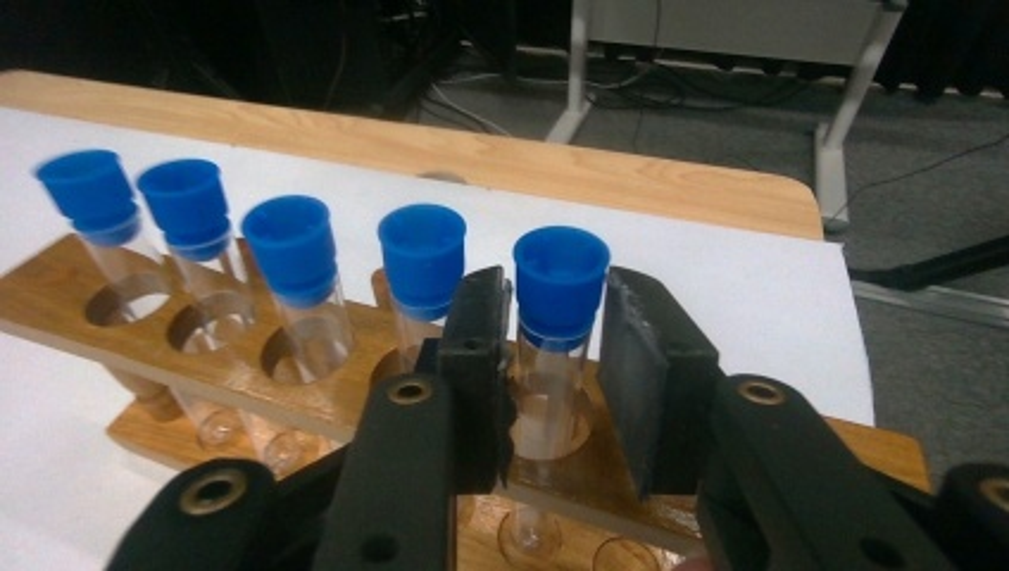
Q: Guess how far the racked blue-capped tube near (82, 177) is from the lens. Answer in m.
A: 0.115 m
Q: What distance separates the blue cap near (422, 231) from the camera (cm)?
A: 9.9 cm
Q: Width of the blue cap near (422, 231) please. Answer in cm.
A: 1.4 cm
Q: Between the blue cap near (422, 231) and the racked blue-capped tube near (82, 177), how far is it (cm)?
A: 8.2 cm
